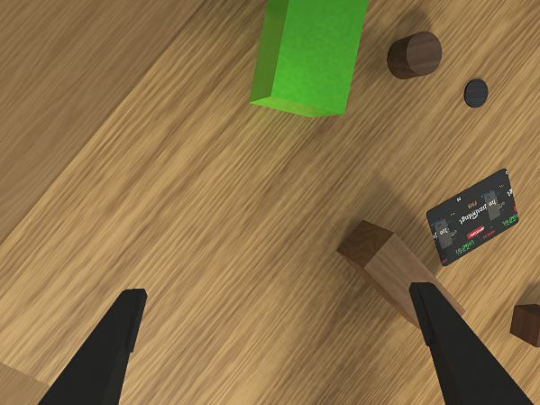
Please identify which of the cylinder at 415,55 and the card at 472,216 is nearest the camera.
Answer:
the cylinder
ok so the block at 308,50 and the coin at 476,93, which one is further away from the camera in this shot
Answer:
the coin
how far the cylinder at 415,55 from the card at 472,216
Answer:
15.0 cm
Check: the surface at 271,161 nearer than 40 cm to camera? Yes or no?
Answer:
yes
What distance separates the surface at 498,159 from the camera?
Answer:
33.2 cm
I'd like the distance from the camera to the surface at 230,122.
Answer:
26.2 cm
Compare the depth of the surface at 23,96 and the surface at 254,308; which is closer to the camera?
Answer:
the surface at 254,308
